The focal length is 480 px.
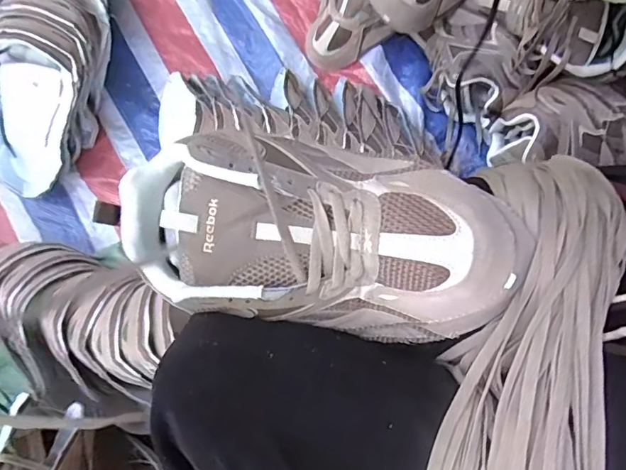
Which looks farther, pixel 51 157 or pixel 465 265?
pixel 51 157

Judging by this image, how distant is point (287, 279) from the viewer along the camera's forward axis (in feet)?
1.017

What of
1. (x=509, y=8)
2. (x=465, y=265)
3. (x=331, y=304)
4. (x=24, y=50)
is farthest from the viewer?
(x=24, y=50)

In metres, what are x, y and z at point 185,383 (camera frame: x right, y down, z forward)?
(-0.079, 0.092, 0.298)

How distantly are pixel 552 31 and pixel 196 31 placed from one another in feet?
2.046

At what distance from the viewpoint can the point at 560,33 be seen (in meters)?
0.603

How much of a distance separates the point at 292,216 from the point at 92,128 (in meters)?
0.671

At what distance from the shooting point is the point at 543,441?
0.285 metres

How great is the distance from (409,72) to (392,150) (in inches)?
10.25

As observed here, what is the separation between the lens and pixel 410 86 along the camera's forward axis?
2.824 ft

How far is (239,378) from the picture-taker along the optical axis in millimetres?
300

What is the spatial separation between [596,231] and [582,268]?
0.030 meters

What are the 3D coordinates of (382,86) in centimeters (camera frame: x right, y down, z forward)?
(12.6, -27.0, 86.8)

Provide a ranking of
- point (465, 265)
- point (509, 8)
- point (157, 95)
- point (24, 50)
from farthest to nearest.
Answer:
point (157, 95) > point (24, 50) > point (509, 8) > point (465, 265)

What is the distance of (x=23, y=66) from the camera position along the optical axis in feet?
2.504

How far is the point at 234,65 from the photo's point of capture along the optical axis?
0.890m

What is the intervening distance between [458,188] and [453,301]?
7.3 centimetres

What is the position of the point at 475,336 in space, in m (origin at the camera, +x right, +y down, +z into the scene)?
(0.119, 0.074, 0.349)

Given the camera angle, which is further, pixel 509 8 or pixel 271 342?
pixel 509 8

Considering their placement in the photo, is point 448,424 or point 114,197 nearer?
point 448,424

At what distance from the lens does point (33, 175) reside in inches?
31.51

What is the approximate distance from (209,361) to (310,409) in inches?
2.76

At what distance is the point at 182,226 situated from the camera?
1.010 feet
